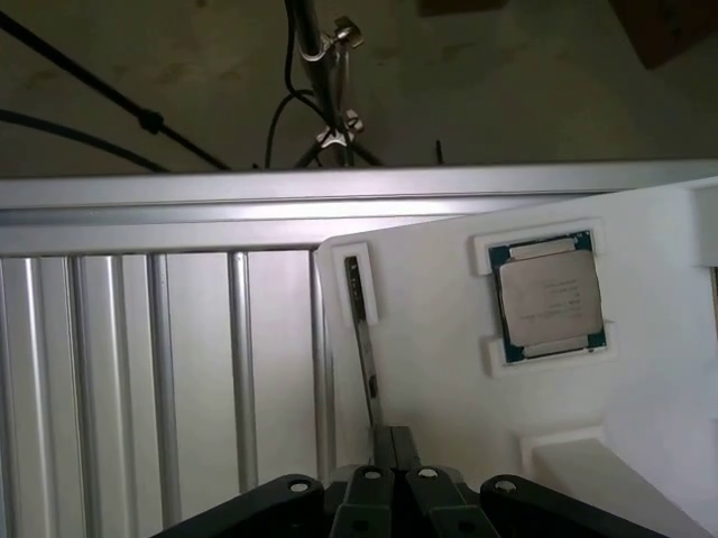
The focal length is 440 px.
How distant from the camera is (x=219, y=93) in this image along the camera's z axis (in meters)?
1.029

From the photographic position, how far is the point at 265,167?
1.024 meters

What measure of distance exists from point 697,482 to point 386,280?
0.177 meters

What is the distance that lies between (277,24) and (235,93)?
19.2 centimetres

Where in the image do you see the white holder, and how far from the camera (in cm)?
(438, 359), 20.7 cm

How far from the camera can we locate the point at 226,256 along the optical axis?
21.2 centimetres

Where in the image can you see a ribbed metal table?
(158, 371)

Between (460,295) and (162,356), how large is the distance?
0.147 metres

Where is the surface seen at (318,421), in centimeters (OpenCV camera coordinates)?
(-2.0, 7.3, 21.6)

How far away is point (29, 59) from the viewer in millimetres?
1028

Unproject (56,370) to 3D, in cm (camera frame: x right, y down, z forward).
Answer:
(-14.8, 4.7, 21.4)

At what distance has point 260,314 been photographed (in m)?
0.213

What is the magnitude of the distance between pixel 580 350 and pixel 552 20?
1.109m

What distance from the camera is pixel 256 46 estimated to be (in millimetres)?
1027

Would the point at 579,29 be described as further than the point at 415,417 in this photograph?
Yes

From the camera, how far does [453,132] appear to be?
1.025 metres

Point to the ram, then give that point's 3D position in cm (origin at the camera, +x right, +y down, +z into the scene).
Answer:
(365,349), at (0.3, 3.2, 19.1)

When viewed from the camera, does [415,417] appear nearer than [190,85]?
Yes

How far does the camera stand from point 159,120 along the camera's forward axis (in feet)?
2.344

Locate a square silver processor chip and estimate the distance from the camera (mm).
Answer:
(549,296), 192 mm

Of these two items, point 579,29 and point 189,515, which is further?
point 579,29
